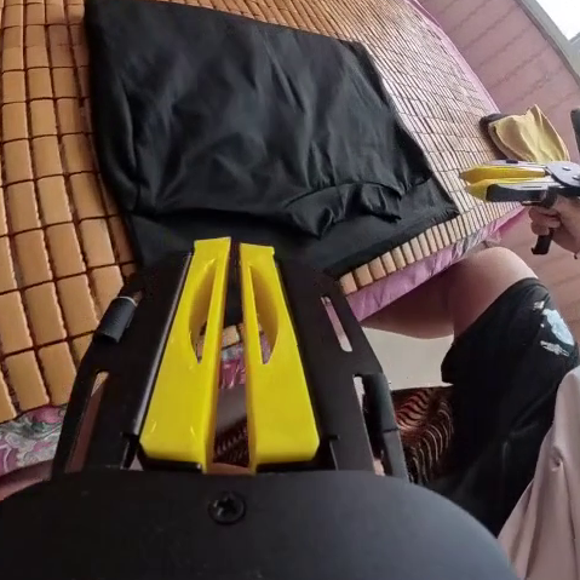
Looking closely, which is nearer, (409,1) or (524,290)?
(524,290)

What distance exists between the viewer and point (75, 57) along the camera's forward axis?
0.819ft

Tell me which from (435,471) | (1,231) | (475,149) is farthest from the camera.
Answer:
(475,149)

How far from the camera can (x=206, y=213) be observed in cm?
29.5

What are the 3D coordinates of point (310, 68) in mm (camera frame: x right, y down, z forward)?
(42, -342, 461)

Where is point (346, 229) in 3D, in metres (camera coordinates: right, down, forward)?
(0.067, -0.069, 0.393)

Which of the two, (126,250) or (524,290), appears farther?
(524,290)

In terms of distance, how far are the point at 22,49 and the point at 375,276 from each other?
1.543 feet

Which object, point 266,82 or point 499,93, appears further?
point 499,93

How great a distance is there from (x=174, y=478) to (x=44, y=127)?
1.006 feet

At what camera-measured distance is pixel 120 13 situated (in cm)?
28.0

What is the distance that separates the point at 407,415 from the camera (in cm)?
51.2

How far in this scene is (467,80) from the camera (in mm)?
1030

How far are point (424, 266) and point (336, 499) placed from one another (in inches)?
19.74

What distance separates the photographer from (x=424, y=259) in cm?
48.6

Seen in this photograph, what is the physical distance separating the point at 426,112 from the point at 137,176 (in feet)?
2.197

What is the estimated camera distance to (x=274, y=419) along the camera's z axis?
0.071m

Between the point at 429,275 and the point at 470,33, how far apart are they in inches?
75.42

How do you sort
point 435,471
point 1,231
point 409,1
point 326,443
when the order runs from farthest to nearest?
1. point 409,1
2. point 435,471
3. point 1,231
4. point 326,443

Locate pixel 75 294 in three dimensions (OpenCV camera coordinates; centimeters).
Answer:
(-15.3, 0.7, 21.5)

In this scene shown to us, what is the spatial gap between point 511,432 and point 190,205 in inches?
17.56

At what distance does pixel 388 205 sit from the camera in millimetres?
454

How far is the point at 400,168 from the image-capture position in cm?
50.5
